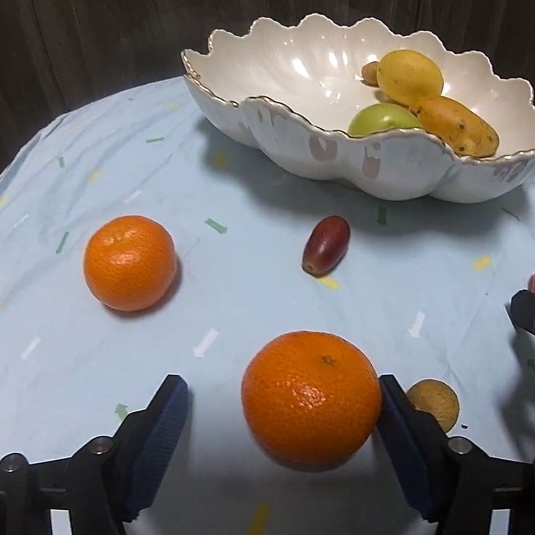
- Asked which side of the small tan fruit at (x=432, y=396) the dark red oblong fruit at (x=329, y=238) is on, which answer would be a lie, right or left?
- Right
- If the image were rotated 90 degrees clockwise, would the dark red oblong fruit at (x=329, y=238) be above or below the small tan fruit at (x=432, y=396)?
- Above
